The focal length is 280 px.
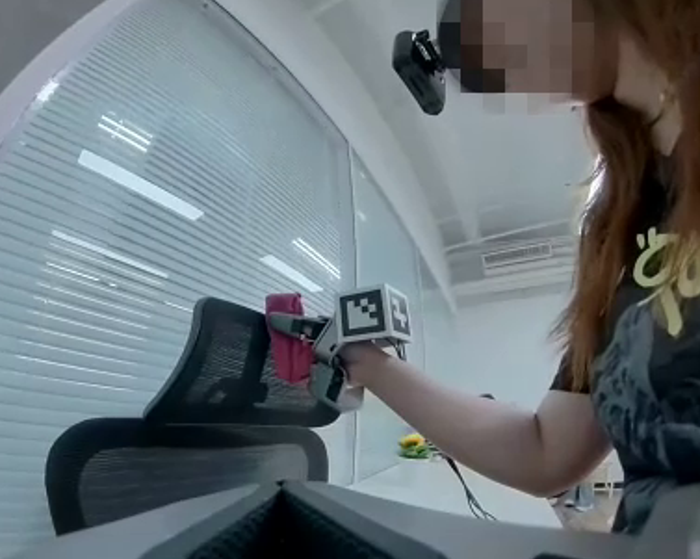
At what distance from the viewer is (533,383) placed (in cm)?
336.8

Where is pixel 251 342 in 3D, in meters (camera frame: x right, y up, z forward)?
(-0.143, -0.091, 0.385)

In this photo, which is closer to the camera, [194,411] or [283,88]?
[194,411]

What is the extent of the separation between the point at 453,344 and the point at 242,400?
373.2cm

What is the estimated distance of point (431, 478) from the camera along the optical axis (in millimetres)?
921

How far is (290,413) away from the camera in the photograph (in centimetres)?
43.6

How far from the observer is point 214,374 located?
29.2 centimetres

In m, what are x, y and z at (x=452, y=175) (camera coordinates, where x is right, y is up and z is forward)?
(1.133, 1.144, 3.137)

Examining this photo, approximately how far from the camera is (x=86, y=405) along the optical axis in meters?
0.254

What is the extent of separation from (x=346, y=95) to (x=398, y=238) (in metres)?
0.986

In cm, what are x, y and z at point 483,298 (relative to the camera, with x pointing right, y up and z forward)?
(196.7, -22.2, 414.4)

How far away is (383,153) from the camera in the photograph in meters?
2.121

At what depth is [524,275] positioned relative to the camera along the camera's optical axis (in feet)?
12.018

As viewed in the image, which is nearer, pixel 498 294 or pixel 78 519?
pixel 78 519

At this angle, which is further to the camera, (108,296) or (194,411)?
(108,296)

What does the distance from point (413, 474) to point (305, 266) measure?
0.794 metres

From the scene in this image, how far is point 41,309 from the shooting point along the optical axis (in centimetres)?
23.6

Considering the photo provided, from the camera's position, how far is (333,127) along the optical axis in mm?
1420

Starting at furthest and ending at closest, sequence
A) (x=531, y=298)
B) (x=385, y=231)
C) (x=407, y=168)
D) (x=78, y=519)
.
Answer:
(x=531, y=298), (x=407, y=168), (x=385, y=231), (x=78, y=519)

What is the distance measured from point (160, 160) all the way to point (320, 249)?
59.3cm

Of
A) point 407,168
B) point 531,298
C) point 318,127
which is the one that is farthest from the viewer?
point 531,298

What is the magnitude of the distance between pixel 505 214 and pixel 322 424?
3.916m

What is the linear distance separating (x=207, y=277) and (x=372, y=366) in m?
0.397
